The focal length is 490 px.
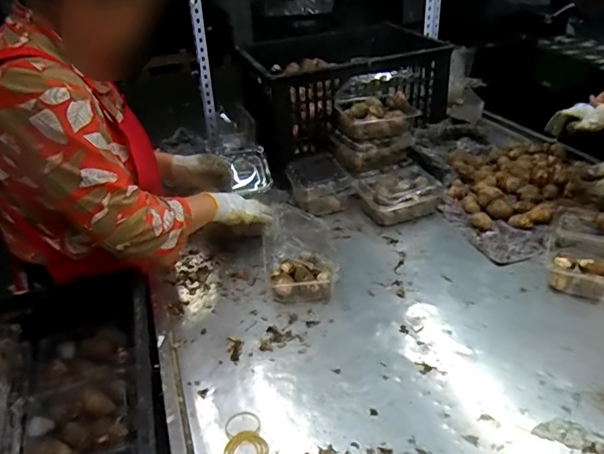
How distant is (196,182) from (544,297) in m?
0.715

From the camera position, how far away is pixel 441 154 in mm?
1187

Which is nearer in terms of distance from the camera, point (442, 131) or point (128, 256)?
point (128, 256)

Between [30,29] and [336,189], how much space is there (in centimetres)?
64.3

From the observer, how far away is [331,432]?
64.7 cm

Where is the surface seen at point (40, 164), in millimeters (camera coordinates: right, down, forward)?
(-382, -92, 703)

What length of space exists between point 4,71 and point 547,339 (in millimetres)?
894

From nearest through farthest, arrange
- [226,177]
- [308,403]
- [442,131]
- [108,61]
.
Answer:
[308,403]
[108,61]
[226,177]
[442,131]

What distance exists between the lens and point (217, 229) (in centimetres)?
103.0

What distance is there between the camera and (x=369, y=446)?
0.627m

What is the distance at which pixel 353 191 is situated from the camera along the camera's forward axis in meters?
1.091

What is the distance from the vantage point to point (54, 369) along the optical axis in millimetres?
782

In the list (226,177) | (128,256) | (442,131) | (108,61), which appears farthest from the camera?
(442,131)

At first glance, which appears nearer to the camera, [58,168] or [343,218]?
[58,168]

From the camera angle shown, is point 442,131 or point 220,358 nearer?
point 220,358

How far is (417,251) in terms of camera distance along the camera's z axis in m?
0.975

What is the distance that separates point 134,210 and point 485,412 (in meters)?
0.574

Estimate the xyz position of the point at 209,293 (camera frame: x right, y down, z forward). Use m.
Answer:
(-0.172, 0.123, 0.895)

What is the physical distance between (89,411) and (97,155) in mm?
372

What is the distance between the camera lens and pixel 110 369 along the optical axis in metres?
0.777

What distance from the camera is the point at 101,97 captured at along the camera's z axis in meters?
0.778

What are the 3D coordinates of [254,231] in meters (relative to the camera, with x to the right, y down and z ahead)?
(-0.101, 0.009, 1.034)

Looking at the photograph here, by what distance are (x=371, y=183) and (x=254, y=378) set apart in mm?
545
